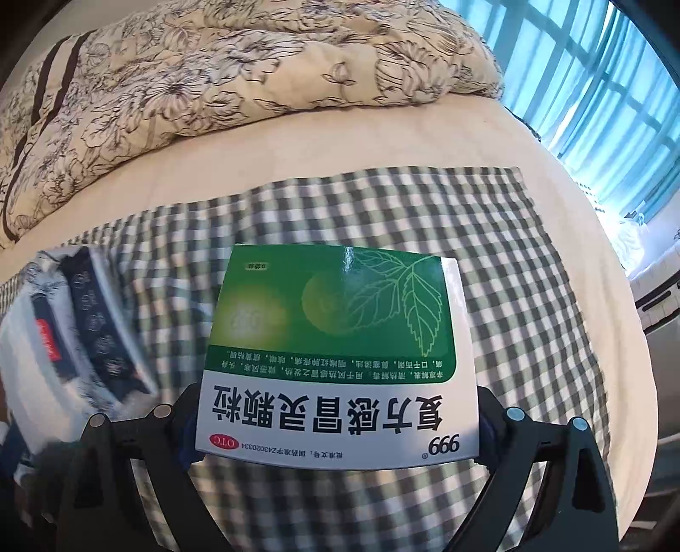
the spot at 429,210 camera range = 19 cm
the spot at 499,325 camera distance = 16 cm
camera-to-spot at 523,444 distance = 5 cm
